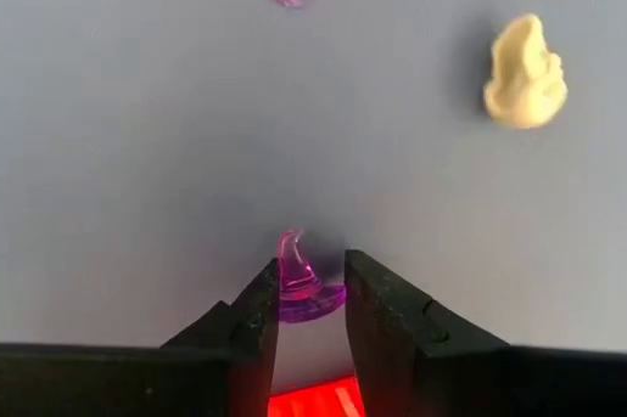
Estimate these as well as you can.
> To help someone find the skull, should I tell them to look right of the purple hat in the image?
Yes.
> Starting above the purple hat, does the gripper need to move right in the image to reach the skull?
Yes.
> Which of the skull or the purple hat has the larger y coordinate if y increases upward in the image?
The skull.
